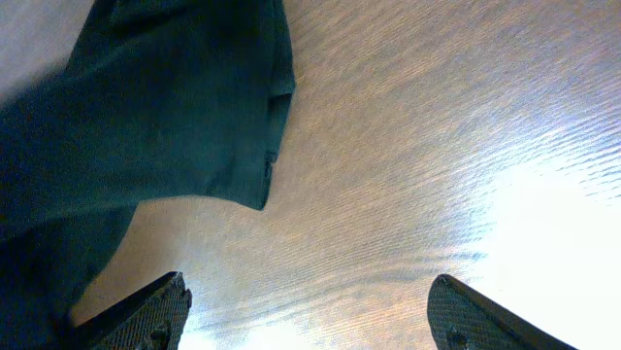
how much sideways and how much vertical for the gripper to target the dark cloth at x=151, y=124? left 12.4cm, up 0.4cm
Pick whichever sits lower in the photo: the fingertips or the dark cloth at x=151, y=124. the fingertips
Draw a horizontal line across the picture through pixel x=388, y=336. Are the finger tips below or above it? above
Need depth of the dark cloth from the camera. ~24.7cm
